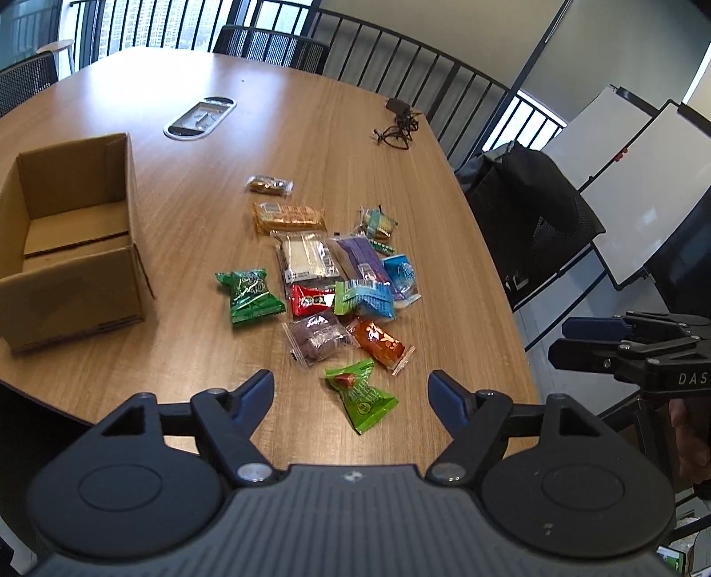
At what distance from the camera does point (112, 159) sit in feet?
0.958

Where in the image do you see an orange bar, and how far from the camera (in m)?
(380,344), 0.332 m

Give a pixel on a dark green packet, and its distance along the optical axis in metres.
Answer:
(249, 295), 0.307 metres

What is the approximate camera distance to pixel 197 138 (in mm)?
496

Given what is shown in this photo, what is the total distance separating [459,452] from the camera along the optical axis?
2.63 inches

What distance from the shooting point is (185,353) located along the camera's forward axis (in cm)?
27.2

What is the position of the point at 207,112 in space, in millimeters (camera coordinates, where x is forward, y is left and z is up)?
(569, 304, 389)

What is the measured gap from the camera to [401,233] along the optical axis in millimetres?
511

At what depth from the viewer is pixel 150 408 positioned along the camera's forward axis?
0.078m

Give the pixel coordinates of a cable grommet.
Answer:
(200,116)

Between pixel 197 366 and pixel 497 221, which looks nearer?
pixel 197 366

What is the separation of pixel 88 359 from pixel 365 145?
66.3 centimetres

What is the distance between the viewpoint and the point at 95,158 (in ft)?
0.907

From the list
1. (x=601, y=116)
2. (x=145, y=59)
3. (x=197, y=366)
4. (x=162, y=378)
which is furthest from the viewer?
(x=601, y=116)

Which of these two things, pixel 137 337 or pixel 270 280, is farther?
pixel 270 280

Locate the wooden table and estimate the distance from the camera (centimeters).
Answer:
[267, 111], 64.8 centimeters

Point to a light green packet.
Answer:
[362, 395]

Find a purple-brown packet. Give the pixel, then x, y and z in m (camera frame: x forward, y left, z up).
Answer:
(318, 340), at (0.305, 0.031, -0.039)

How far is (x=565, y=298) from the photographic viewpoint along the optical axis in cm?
141.6

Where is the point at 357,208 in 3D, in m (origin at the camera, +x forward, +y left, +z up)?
(0.512, -0.009, 0.141)

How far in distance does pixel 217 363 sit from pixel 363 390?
13.3cm

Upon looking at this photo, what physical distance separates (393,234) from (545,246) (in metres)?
0.629

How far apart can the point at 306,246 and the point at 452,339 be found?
0.698 ft
